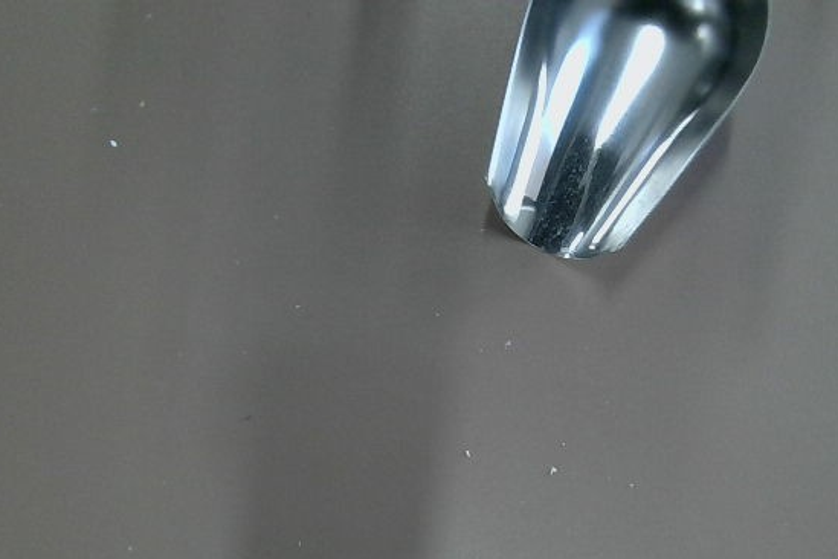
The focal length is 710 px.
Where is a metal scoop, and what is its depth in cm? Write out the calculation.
Pixel: (622, 84)
Edge pixels: (507, 93), (707, 138)
Apparent size = √((707 - 507)² + (138 - 93)²) = 205 px
Real size ≈ 8.8 cm
Depth = focal length × real size / apparent size = 710 × 8.8 / 205 = 30.5 cm
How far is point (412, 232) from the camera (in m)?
0.335
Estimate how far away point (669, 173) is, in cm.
30.7
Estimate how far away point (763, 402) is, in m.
0.327
